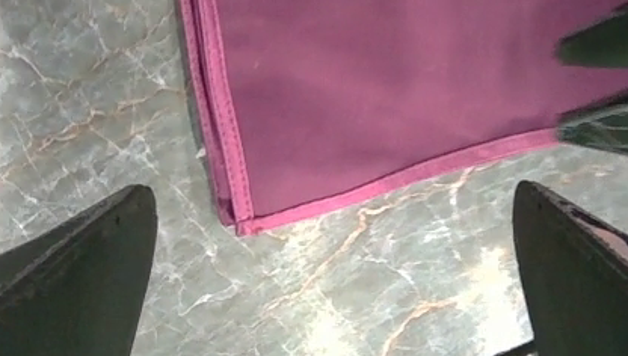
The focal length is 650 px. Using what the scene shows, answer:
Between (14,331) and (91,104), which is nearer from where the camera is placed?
(14,331)

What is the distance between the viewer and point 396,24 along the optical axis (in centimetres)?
26.7

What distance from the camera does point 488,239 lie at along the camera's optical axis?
0.329m

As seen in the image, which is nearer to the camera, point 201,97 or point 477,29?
point 201,97

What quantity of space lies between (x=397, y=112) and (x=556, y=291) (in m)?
0.170

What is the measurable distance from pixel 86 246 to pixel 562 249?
0.082m

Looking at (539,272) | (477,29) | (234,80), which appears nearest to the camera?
(539,272)

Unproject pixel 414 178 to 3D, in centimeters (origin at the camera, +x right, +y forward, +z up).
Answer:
(4.6, 29.6, 0.0)

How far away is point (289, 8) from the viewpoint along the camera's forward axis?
24.7 centimetres

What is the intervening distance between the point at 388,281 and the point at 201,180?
4.23 inches

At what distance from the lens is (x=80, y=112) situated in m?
0.234

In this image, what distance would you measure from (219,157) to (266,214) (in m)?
0.033

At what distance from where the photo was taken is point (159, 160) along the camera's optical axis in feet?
0.824

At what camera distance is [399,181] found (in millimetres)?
294

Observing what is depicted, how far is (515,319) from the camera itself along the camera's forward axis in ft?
1.171

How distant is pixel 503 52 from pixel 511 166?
6.0 cm

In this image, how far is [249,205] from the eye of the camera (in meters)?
0.271

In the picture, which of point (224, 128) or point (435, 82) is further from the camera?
point (435, 82)

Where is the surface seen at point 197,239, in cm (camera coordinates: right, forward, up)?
(-4.7, 26.9, -2.4)

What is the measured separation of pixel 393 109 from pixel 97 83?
4.77 inches

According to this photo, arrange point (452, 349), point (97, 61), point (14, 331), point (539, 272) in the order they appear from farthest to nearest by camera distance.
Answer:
point (452, 349), point (97, 61), point (539, 272), point (14, 331)

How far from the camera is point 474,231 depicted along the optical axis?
12.74 inches

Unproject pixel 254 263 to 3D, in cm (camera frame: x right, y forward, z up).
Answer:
(-2.5, 28.3, -3.6)
